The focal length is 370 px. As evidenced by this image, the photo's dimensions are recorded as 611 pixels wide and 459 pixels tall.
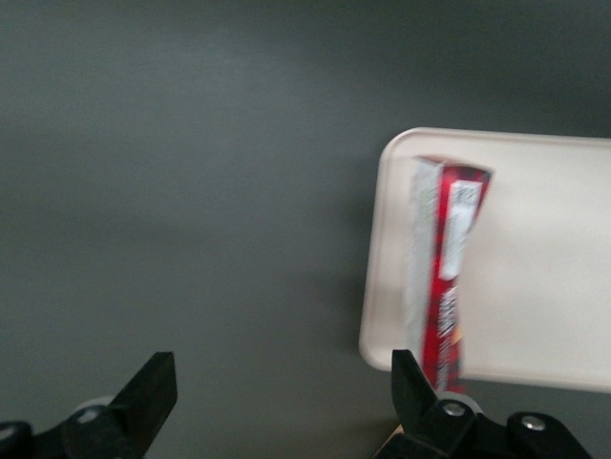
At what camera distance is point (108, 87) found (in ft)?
1.229

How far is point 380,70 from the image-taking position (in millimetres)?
352

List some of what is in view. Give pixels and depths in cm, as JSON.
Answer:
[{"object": "tray", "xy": [534, 238], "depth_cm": 37.9}, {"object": "box", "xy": [442, 273], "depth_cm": 28.5}]

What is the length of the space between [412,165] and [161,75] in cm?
26.7

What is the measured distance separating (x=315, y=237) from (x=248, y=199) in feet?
0.269

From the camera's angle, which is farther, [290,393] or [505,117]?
[290,393]

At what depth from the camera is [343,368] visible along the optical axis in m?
0.438

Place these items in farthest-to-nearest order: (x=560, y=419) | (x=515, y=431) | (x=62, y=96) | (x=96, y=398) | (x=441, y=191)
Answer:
(x=96, y=398), (x=560, y=419), (x=62, y=96), (x=441, y=191), (x=515, y=431)

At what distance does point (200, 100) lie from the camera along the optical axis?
1.219ft

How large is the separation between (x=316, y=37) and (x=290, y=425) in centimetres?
44.2

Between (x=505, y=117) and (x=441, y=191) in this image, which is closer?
(x=441, y=191)

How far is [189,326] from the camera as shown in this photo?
438mm

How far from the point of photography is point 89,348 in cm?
45.7

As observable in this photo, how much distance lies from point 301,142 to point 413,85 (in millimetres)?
121

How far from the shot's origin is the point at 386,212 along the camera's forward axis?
1.259 ft

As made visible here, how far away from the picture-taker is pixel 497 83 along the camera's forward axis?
1.139 feet

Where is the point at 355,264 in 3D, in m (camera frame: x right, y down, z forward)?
(0.052, 0.032, 0.403)

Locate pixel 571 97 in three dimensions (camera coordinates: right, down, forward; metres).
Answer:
(0.247, -0.129, 0.345)
